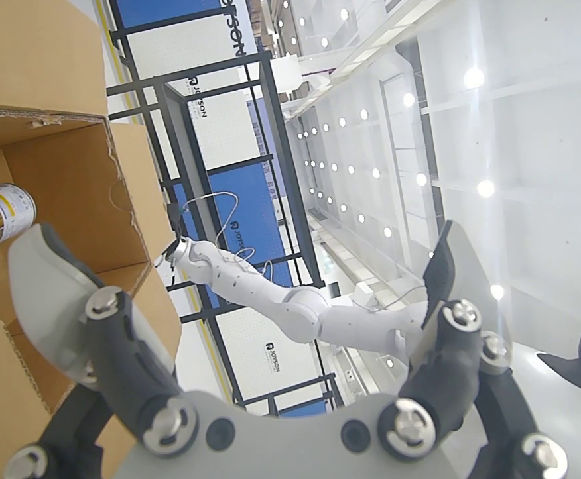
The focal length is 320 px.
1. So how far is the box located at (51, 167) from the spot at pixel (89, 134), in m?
approximately 0.076 metres
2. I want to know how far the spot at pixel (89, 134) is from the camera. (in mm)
approximately 433 millimetres
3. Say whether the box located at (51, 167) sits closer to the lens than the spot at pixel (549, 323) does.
yes
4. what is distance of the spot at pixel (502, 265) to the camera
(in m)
approximately 4.617 metres
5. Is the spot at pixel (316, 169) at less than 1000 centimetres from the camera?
yes
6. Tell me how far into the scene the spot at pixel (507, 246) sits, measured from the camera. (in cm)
approximately 455.8 centimetres
